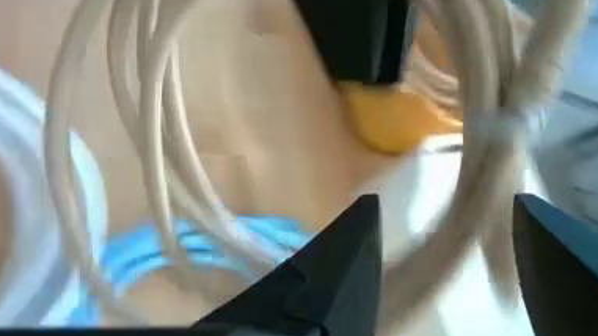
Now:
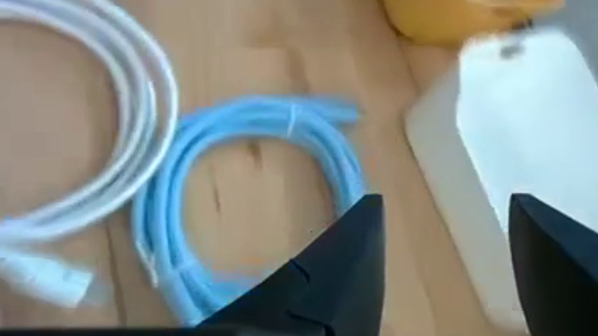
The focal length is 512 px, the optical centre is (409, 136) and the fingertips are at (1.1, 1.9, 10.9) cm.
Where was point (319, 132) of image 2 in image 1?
[265, 252]
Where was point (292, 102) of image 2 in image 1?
[239, 223]
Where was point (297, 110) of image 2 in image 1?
[244, 230]
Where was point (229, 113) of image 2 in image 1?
[160, 241]
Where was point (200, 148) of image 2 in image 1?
[127, 282]
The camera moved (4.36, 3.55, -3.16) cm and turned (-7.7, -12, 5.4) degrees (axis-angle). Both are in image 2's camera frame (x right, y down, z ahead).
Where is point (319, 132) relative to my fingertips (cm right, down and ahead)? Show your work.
Match in image 1: (265, 252)
Lens distortion: small
Corrected for the turn = (265, 252) rotated by (7.7, 12, -5.4) degrees = (385, 186)
Shift in x = 385 - 319 = 66 px
Pixels from centre = 385 - 409 = -24 px
Depth = (focal length * move right - pixels from centre * move ahead) / shift = (512 * 4.36 - (-24) * (-3.16)) / 66 = (2232.32 - 75.84) / 66 = 2156.48 / 66 = 32.7 cm
Right of the camera = (x - centre x) * depth / focal length = (319 - 409) * 32.7 / 512 = -5.7 cm
Down from the camera = (y - centre y) * depth / focal length = (132 - 136) * 32.7 / 512 = -0.3 cm
Offset = (right, down, depth) - fingertips = (-5.7, -0.3, 32.7) - (1.1, 1.9, 10.9) = (-6.8, -2.2, 21.8) cm
Between the fingers? no
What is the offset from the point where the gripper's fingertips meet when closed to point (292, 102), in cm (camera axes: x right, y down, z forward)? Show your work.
Match in image 1: (239, 223)
Lens distortion: small
Corrected for the turn = (239, 223) rotated by (7.7, 12, -5.4) degrees = (359, 161)
Shift in x = 359 - 292 = 67 px
Pixels from centre = 359 - 409 = -50 px
Depth = (focal length * move right - pixels from centre * move ahead) / shift = (512 * 4.36 - (-50) * (-3.16)) / 67 = (2232.32 - 158) / 67 = 2074.32 / 67 = 31.0 cm
Right of the camera = (x - centre x) * depth / focal length = (292 - 409) * 31.0 / 512 = -7.1 cm
Down from the camera = (y - centre y) * depth / focal length = (102 - 136) * 31.0 / 512 = -2.1 cm
Offset = (right, down, depth) - fingertips = (-7.1, -2.1, 31.0) - (1.1, 1.9, 10.9) = (-8.2, -4.0, 20.1) cm
Between the fingers? no
